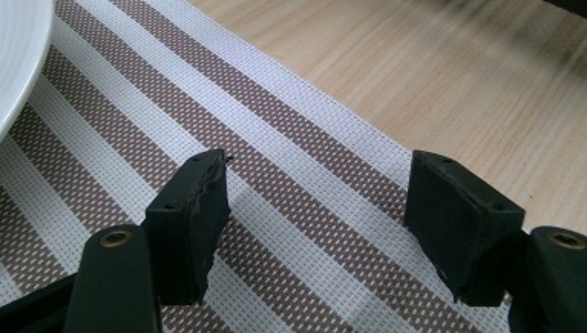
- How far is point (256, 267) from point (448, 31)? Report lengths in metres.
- Best guess: 0.133 metres.
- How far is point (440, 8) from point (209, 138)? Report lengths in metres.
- Best guess: 0.127 metres.
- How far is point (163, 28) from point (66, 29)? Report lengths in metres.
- Best guess: 0.044 metres.
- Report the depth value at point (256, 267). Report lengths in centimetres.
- Maybe 9.9 centimetres.
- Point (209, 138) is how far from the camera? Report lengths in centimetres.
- 12.1 centimetres or so.
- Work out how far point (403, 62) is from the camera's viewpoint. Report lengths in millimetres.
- I'd say 141 millimetres.
